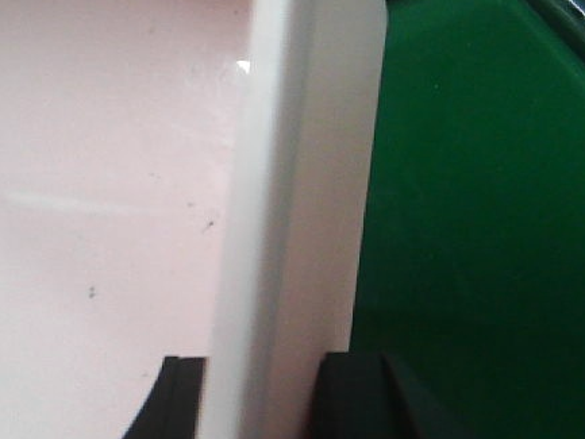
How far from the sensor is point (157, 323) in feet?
0.616

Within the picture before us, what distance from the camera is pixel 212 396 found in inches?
3.01

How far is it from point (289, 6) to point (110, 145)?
119 mm

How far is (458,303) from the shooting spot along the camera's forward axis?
36.4cm

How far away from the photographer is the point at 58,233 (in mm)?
198

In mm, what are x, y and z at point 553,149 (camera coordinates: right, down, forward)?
(149, -40, 388)

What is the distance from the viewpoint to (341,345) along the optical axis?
14.5 centimetres

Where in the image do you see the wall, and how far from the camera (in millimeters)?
(293, 195), 96 millimeters

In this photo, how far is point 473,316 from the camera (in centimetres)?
36.0

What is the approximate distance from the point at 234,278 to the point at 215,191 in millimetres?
114

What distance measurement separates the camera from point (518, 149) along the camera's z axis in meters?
0.393

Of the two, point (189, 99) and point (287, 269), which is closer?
point (287, 269)

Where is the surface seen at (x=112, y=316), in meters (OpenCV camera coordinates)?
(-0.052, 0.028, 0.192)

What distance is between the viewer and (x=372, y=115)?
0.598ft

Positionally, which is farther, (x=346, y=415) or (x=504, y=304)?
(x=504, y=304)

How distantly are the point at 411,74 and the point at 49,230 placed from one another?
0.292 meters

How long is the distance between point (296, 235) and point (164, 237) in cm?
9.6
